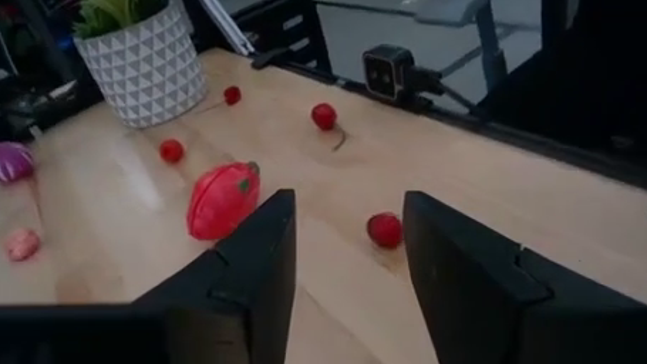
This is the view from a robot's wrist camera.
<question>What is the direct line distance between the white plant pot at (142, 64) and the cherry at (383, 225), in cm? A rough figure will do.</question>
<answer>Around 37 cm.</answer>
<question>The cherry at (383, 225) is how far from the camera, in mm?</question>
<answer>Around 309 mm.</answer>
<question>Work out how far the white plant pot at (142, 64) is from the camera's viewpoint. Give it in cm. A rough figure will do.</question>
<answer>Around 55 cm.</answer>
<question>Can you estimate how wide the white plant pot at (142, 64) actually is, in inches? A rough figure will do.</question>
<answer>Around 5 in.</answer>
